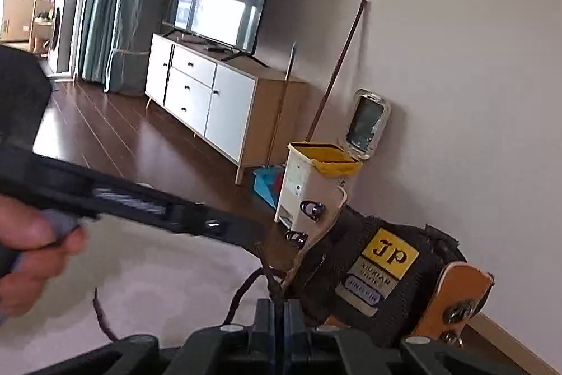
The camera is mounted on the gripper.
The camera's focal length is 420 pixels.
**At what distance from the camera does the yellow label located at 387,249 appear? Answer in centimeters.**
Roughly 19.7 centimeters from the viewpoint.

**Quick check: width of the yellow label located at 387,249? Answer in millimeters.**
Looks like 23 millimeters.

